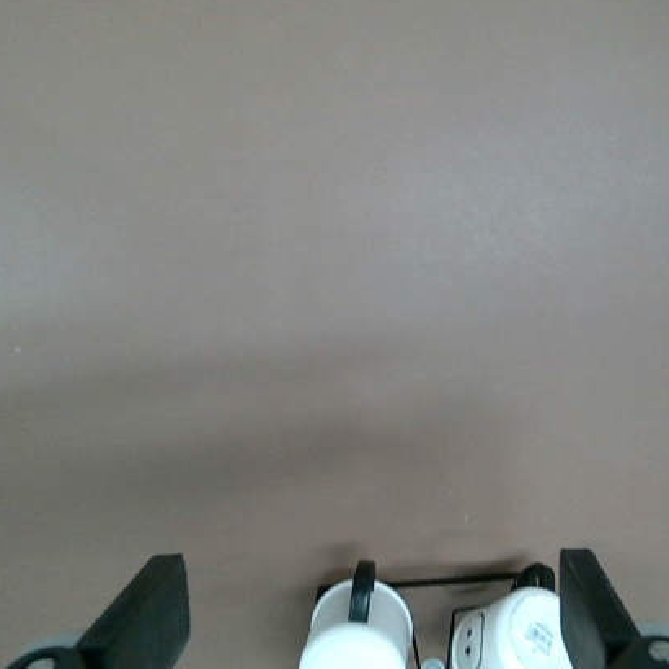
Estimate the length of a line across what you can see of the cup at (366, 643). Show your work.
Actual size: about 8.2 cm
Endpoints: (309, 637), (408, 648)
Size in the image = sqrt((408 - 309)^2 + (648 - 637)^2) = 100 px
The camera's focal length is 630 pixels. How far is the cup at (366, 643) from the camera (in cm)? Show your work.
Distance from the camera = focal length * actual size / size in the image = 630 * 8.2 / 100 = 51.7 cm
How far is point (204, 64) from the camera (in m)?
0.59
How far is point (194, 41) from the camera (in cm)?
58.5
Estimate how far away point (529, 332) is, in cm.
61.9
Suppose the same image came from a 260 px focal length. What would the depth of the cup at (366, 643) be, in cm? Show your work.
Distance from the camera = focal length * actual size / size in the image = 260 * 8.2 / 100 = 21.3 cm
